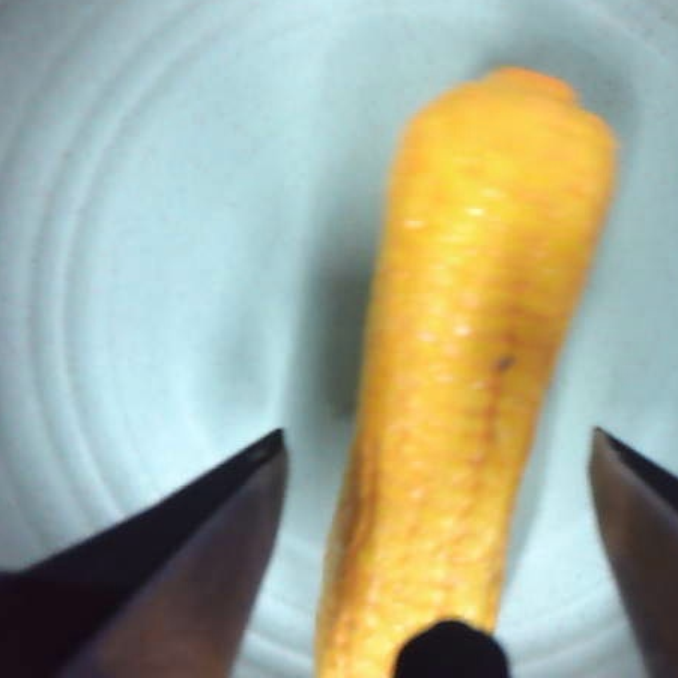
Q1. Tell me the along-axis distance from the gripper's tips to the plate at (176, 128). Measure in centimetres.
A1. 3.2 cm forward.

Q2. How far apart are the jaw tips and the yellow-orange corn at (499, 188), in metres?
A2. The gap is 0.053 m.

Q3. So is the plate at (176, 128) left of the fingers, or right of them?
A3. The answer is left.

